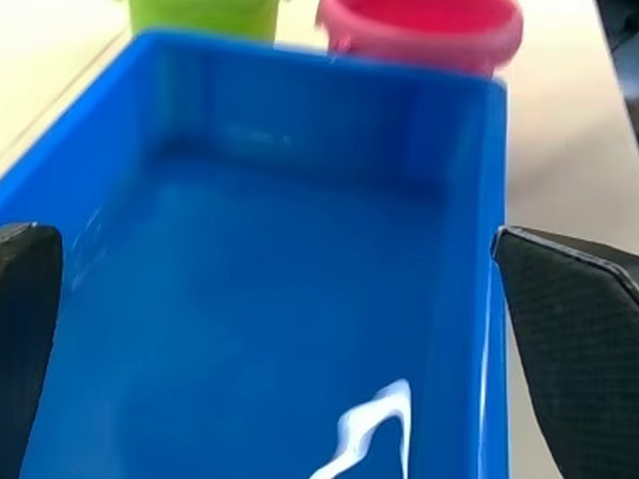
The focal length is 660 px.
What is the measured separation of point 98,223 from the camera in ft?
1.062

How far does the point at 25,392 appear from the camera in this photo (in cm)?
7.4

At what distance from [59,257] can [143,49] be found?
0.901ft

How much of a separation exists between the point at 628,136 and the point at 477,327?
318mm

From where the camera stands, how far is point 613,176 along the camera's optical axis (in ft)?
1.404

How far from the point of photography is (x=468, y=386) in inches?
7.83

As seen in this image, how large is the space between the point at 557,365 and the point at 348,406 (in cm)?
17.4

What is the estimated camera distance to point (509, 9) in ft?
1.301

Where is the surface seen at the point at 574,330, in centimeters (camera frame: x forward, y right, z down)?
(8.2, 3.0, 1.1)

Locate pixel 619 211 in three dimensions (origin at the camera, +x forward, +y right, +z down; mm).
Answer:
(396, 169, -15)

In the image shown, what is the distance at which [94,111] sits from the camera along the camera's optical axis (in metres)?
0.303

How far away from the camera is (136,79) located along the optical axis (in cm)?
33.9

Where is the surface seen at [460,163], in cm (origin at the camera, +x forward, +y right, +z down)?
(34.7, 7.0, -3.8)

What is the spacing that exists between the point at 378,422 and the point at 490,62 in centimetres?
20.4

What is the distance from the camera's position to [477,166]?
302mm

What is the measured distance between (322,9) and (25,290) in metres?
0.329

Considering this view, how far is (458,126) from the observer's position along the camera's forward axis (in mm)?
343
